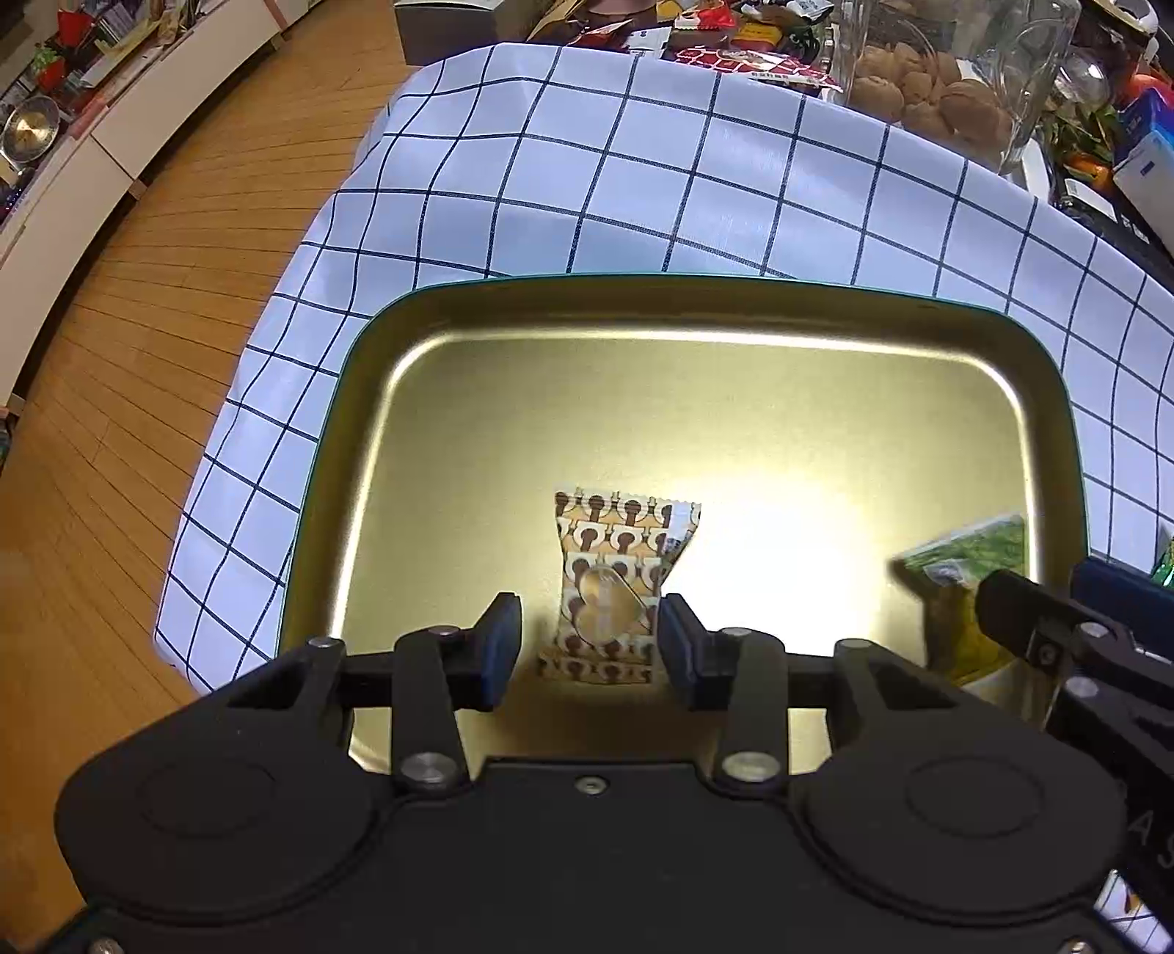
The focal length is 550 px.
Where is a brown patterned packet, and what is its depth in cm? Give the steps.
Position in the image: (621, 541)
Opposite edges: (609, 684), (628, 494)
Span in pixels = sqrt((628 - 609)^2 + (684 - 494)^2) = 191 px
Actual span: about 6.8 cm
Distance from the camera = focal length * actual span / span in pixels = 550 * 6.8 / 191 = 19.6 cm
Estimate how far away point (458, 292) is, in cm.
22.8
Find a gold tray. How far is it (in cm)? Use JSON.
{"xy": [837, 428], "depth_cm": 20.5}
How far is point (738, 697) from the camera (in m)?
0.07
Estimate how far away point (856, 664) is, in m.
0.08
